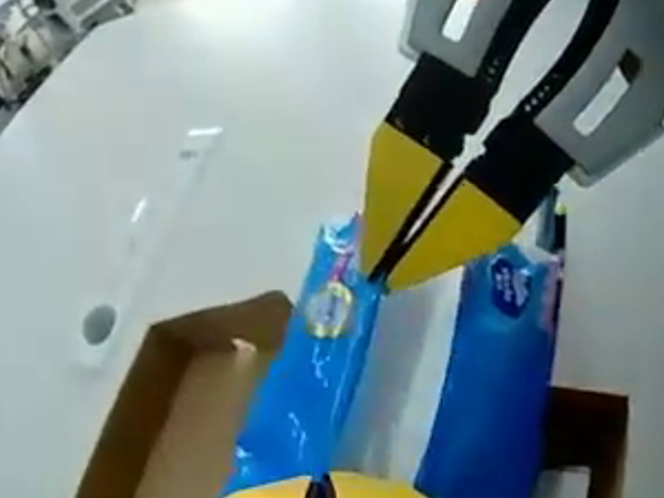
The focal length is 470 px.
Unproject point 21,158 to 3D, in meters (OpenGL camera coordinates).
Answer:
(-0.526, 0.162, -0.664)

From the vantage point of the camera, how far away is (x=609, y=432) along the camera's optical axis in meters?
0.18

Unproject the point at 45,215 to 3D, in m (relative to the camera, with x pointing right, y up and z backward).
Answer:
(-0.374, 0.048, -0.533)

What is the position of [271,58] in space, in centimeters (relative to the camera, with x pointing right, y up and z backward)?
(-7.7, 25.0, -57.8)

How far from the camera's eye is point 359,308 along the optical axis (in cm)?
14.8

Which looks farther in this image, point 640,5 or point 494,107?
point 494,107

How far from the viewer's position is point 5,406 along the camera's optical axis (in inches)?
14.78

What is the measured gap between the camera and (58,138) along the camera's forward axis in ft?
2.13

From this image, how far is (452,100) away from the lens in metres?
0.12

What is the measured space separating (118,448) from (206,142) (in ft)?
1.13

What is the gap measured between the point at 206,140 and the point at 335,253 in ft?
1.29

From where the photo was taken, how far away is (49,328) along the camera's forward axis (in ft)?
1.37

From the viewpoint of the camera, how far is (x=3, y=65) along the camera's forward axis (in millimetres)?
2943

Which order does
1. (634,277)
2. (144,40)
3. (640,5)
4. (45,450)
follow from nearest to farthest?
1. (640,5)
2. (634,277)
3. (45,450)
4. (144,40)

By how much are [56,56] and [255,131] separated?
347.5cm

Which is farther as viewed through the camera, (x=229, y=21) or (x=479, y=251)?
(x=229, y=21)

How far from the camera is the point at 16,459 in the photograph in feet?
1.10

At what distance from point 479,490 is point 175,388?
25.9 centimetres

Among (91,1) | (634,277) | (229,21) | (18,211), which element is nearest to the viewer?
(634,277)

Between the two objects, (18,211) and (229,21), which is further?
(229,21)

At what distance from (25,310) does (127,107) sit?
1.095 feet

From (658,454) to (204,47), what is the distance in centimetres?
73.9

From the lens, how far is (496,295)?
5.53 inches
